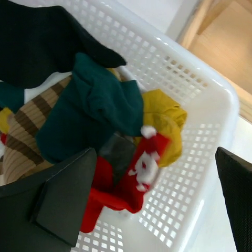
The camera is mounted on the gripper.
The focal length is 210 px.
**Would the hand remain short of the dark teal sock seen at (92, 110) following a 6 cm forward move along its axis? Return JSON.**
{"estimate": true}

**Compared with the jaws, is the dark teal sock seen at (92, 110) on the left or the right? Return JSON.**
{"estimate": "left"}

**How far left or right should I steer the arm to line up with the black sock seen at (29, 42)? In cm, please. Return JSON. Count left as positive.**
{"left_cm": 14.0}

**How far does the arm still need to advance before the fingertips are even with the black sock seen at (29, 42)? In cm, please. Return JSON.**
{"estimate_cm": 13.5}

